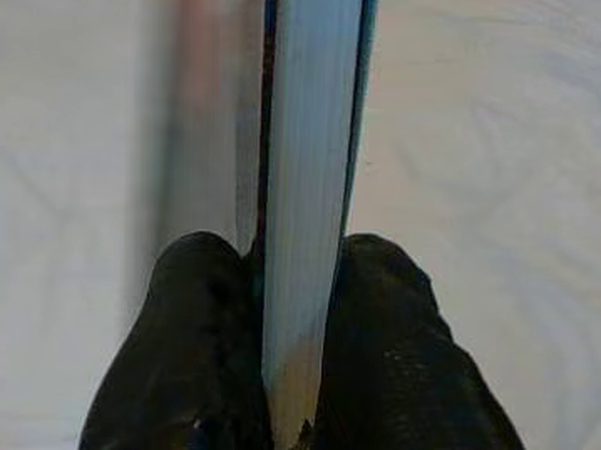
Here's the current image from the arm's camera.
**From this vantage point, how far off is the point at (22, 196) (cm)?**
Around 39.3 centimeters.

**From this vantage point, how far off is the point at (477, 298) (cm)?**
Around 34.6 centimeters.

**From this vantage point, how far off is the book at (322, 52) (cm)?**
Around 6.6 centimeters.

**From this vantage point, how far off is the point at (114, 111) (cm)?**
Around 44.8 centimeters.

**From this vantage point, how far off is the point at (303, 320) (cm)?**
Around 7.5 centimeters.

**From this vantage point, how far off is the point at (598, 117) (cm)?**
Around 43.9 centimeters.

